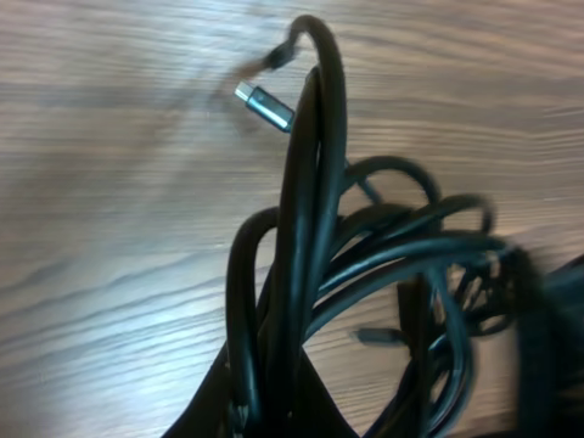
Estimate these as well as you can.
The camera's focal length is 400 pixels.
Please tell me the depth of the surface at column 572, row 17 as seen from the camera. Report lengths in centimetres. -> roughly 26.8 cm
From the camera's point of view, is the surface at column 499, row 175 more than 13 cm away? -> yes
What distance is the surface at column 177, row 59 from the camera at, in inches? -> roughly 7.8 in
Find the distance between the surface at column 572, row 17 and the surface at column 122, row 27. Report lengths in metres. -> roughly 0.282 m
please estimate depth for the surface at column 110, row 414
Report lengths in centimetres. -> roughly 24.5 cm
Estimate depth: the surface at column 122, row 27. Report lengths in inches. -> roughly 7.3 in
